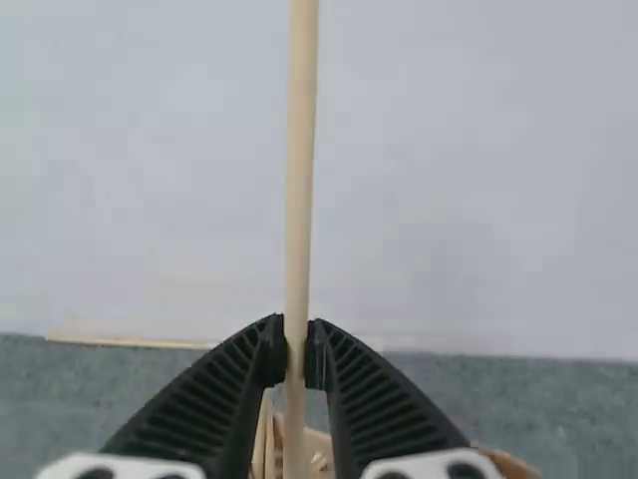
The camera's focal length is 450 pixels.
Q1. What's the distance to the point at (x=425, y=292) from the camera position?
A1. 44.9 centimeters

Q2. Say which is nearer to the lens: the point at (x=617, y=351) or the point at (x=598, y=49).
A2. the point at (x=598, y=49)

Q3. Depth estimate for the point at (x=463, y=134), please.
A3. 36.5 centimeters

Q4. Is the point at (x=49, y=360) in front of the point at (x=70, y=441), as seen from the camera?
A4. no

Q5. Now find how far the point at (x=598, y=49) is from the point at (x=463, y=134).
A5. 11.0 centimeters

